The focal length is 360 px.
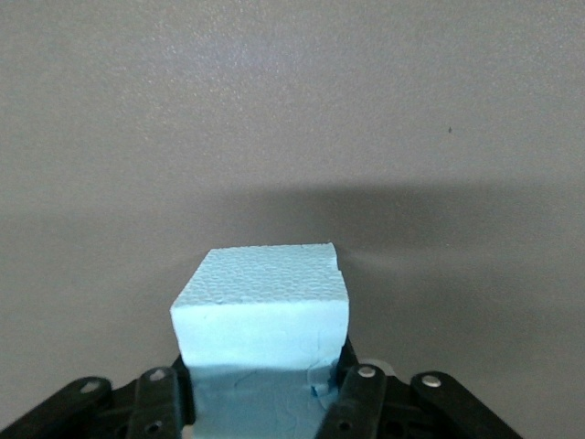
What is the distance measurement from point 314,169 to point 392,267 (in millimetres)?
58

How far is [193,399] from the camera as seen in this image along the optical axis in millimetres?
123

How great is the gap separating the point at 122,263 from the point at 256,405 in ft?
0.31

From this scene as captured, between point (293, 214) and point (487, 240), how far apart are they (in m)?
0.09

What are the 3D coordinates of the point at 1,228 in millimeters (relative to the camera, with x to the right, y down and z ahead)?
(-140, 2, 167)

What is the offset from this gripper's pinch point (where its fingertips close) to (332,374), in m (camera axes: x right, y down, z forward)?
(0.023, -0.011, -0.044)

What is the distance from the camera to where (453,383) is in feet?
0.35

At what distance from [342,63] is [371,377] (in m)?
0.12

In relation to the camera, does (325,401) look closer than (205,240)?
Yes

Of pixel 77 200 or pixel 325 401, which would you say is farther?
pixel 77 200

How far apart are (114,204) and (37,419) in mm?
93

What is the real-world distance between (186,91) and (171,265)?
79 mm

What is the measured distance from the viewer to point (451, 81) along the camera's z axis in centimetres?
14.6

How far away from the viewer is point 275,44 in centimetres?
14.5

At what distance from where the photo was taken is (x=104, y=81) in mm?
150

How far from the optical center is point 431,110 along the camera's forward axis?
0.487 feet

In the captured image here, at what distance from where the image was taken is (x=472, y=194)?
156 mm

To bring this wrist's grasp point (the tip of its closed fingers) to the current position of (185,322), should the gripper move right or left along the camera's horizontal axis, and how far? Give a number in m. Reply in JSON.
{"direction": "left", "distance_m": 0.025}

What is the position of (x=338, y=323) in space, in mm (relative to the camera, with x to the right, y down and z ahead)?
(14, 32, 115)

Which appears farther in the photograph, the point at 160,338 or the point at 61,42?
the point at 160,338

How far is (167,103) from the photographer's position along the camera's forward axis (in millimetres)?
151

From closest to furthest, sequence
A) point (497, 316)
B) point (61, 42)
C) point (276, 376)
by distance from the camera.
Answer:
point (276, 376)
point (61, 42)
point (497, 316)

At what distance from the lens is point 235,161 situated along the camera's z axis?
15.6 centimetres

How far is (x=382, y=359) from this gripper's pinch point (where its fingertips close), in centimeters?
5.6

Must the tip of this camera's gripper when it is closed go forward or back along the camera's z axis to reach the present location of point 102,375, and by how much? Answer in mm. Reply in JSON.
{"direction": "forward", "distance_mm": 20}

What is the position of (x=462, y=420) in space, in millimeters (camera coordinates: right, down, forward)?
(43, 51, 91)

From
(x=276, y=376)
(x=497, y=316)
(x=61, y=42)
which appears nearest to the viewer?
(x=276, y=376)
